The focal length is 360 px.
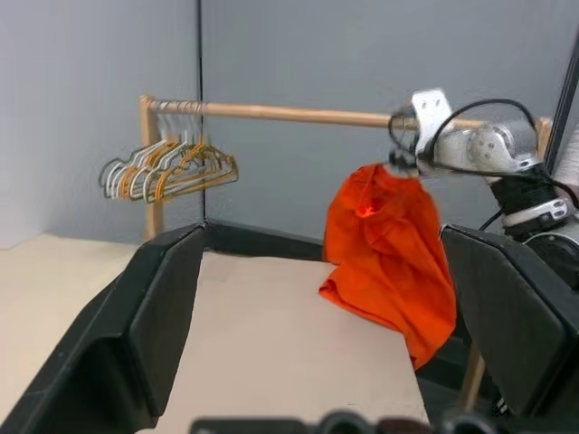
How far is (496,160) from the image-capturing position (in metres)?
0.393

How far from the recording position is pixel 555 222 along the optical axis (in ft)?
1.215

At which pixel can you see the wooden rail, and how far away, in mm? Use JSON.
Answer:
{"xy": [289, 114], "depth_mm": 661}

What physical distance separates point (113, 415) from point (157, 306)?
0.020m

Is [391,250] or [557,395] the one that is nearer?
[557,395]

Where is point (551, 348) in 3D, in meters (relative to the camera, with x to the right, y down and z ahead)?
(0.047, 0.023, 0.063)

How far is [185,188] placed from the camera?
0.762 meters

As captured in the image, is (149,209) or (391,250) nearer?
(391,250)

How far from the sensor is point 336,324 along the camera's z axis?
544 millimetres

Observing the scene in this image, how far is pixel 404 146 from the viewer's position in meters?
0.513

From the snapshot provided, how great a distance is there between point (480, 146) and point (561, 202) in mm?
100

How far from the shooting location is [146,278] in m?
0.070

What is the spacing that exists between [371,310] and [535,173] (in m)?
0.297

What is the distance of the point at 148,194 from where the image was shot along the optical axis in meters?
0.644

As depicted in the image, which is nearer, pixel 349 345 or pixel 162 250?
pixel 162 250

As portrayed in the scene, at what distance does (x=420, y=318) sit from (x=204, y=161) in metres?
0.565

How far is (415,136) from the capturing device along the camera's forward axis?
1.577ft

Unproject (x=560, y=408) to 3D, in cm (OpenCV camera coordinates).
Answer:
(4.9, 3.4, 6.3)

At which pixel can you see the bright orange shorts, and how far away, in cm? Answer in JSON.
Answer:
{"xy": [389, 254], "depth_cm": 60.8}
